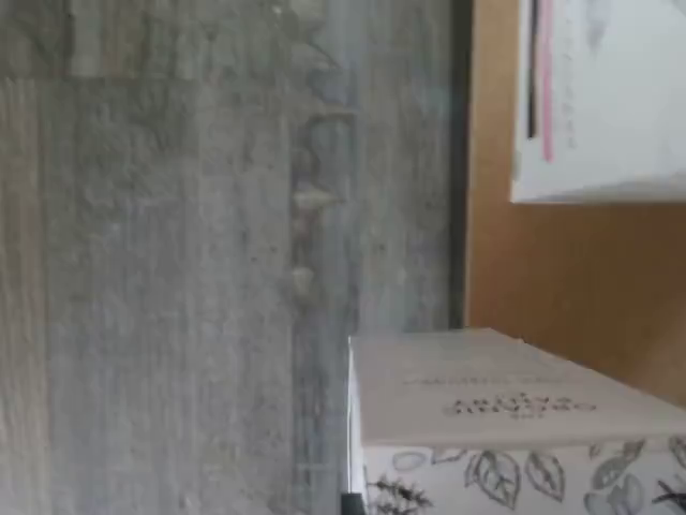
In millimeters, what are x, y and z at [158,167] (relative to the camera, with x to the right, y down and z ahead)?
(-113, -59, 377)

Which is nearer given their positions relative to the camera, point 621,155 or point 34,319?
point 621,155

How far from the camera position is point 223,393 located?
387mm

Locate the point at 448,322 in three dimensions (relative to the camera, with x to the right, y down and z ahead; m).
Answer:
(0.058, 0.032, 0.389)

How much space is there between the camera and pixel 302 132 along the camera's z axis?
1.244ft

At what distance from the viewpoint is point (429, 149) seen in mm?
382

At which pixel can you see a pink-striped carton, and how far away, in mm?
[601, 97], 198 mm

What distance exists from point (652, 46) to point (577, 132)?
56mm

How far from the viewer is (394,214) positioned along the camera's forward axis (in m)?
0.38

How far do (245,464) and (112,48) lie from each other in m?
0.26

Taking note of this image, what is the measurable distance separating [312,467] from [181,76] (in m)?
0.24

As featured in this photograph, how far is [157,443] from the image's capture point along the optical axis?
38.8 centimetres

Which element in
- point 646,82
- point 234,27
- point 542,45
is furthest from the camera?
point 234,27

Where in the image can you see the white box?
[504,413]

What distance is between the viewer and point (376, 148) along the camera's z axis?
38.1 cm

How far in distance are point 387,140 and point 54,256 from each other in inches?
8.13

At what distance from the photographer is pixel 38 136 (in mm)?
375

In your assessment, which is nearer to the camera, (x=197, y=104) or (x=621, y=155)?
(x=621, y=155)

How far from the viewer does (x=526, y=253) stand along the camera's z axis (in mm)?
316
